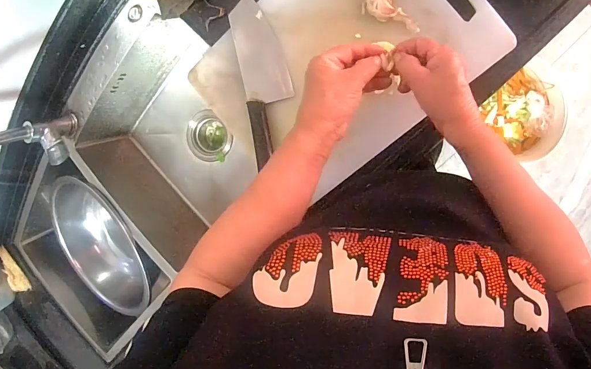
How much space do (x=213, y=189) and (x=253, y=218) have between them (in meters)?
0.45

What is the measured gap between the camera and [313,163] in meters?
0.35

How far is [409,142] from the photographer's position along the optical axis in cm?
45.5

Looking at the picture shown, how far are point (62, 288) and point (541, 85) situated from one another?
150.1 cm

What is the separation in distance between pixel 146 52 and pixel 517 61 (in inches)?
24.56

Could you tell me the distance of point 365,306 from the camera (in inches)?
8.14

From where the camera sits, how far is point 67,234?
0.82 m

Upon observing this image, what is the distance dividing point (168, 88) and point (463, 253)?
2.348 ft

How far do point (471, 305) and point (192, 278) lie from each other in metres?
0.26

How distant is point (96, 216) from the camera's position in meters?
0.87

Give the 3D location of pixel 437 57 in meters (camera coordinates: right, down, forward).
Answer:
(0.143, -0.132, 0.328)

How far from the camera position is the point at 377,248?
240 mm

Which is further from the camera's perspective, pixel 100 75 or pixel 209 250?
pixel 100 75

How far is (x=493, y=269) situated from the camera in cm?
21.3

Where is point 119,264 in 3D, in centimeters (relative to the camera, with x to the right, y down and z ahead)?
(-46.1, 20.0, 83.6)

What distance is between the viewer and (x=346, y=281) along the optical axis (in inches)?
8.70

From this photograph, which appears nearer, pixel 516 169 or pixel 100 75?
pixel 516 169

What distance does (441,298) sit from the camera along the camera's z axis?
204 millimetres

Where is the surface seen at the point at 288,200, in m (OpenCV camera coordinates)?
(-0.006, 0.015, 0.344)

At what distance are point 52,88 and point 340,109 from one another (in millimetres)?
616
